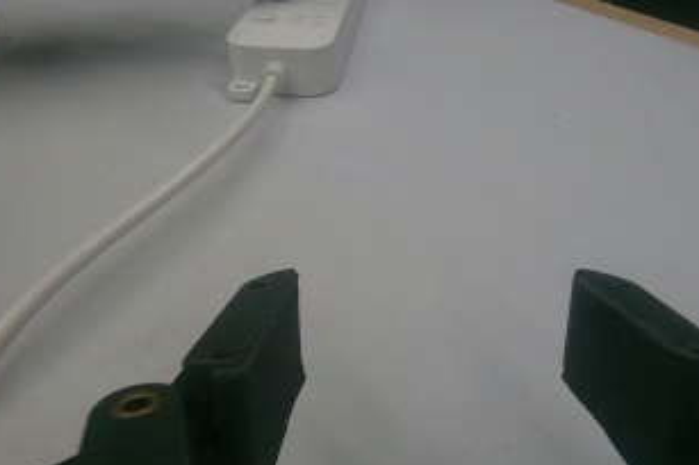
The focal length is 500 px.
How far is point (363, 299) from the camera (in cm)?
19.6
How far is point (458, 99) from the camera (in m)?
0.313
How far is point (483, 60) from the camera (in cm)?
35.3
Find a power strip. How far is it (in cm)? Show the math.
Pixel: (297, 33)
Edge pixels: (231, 50), (349, 50)
Apparent size = 349 - 231 = 118 px
Real size: about 7.5 cm
Distance = focal length * real size / apparent size = 500 * 7.5 / 118 = 31.8 cm
